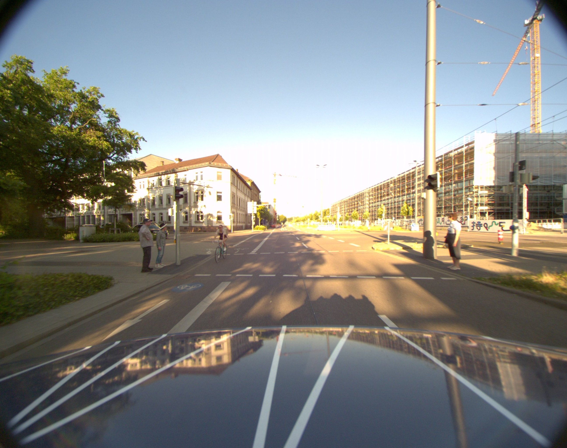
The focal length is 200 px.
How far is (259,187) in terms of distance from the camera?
242 feet

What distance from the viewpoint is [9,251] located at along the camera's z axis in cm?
1169

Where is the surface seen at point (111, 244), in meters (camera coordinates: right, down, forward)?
(-13.42, 1.44, 15.44)

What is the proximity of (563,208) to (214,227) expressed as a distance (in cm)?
6573

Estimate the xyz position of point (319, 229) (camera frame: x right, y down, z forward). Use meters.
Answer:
(6.80, 0.60, 38.34)

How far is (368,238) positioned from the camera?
727 inches

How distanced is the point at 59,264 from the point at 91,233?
528 inches

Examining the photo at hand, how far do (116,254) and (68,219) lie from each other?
75.8 m

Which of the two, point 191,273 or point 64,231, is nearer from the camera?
point 191,273

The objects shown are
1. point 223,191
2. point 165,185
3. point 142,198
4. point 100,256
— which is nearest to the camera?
point 100,256

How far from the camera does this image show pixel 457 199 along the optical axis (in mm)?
51153

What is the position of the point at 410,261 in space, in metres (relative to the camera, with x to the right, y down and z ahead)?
(5.03, 1.39, 7.95)

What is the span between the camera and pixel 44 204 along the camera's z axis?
24.3 m

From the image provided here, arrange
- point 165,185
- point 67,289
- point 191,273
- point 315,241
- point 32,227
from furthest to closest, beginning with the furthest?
point 165,185
point 32,227
point 315,241
point 191,273
point 67,289

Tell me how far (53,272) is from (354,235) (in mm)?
22060

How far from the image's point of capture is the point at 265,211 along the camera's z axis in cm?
5794

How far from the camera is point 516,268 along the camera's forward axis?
6.21 m

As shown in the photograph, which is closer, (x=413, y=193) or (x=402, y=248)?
(x=402, y=248)

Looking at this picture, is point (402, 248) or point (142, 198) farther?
point (142, 198)

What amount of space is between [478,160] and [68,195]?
73.3 metres

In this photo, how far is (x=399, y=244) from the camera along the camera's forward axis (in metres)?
12.0

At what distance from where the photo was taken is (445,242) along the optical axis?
19.8 feet

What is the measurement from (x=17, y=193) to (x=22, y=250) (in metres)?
3.49
